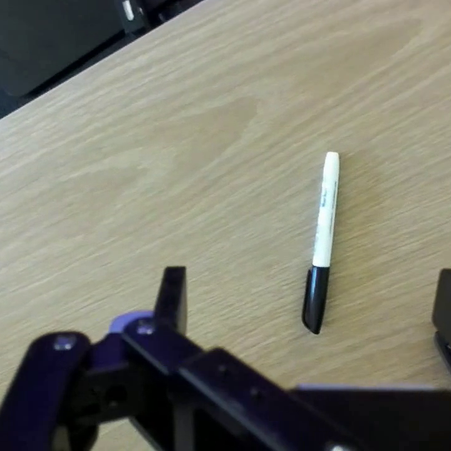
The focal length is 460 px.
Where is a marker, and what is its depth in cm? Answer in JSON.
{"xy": [316, 290], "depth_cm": 35.7}
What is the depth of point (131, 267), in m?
0.391
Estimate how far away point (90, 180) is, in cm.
38.8
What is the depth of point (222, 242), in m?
0.377
